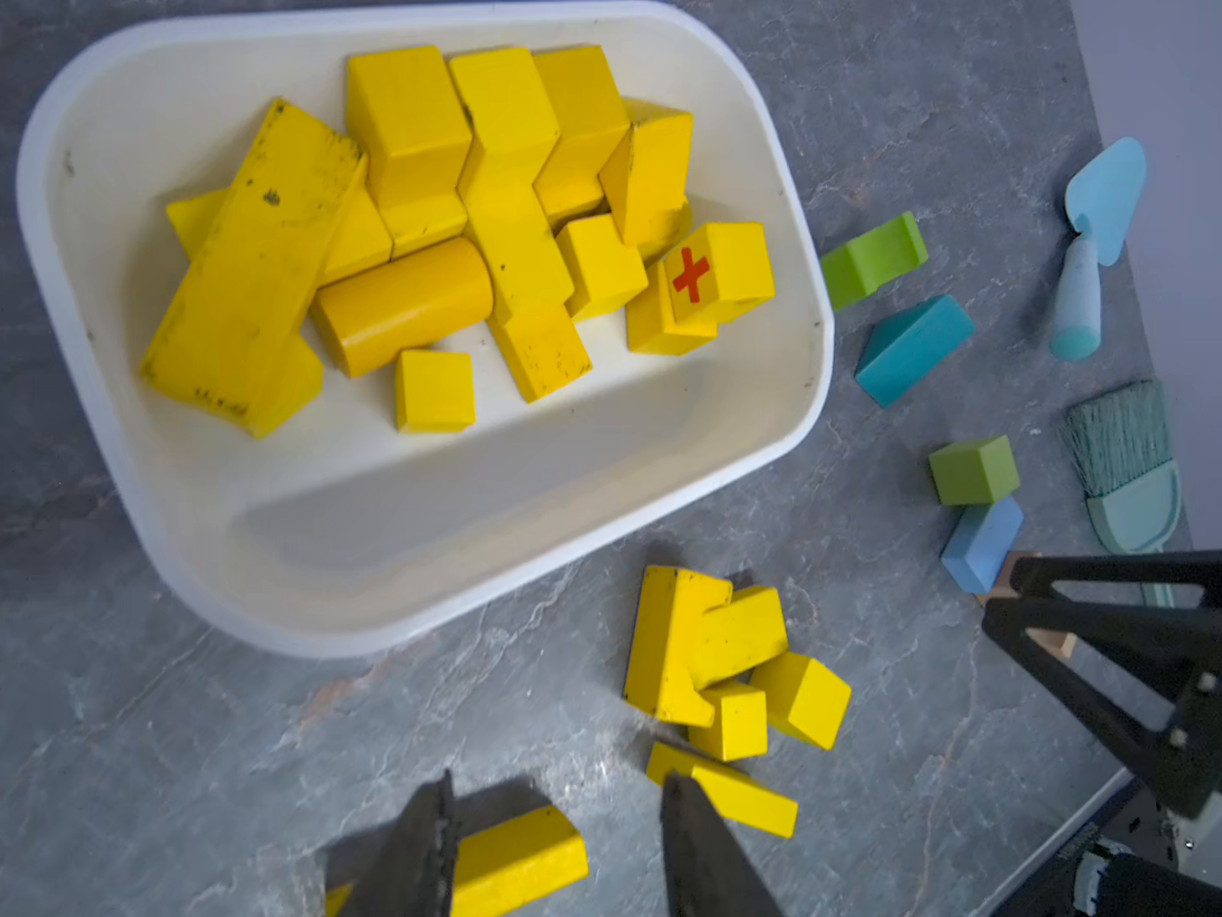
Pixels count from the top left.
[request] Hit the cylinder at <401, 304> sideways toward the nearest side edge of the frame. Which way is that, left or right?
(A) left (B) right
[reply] A
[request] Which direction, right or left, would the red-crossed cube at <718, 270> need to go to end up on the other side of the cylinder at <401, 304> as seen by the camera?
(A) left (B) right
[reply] A
